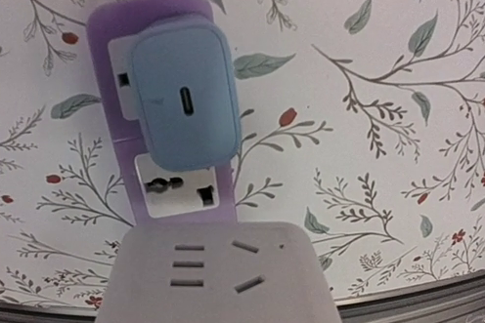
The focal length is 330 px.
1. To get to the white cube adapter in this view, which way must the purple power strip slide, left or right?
Right
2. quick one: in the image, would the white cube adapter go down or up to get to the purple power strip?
Up
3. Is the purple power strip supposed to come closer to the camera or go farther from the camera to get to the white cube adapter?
Closer
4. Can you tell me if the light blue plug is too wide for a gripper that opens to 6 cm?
No
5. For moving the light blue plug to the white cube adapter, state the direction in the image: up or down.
Down
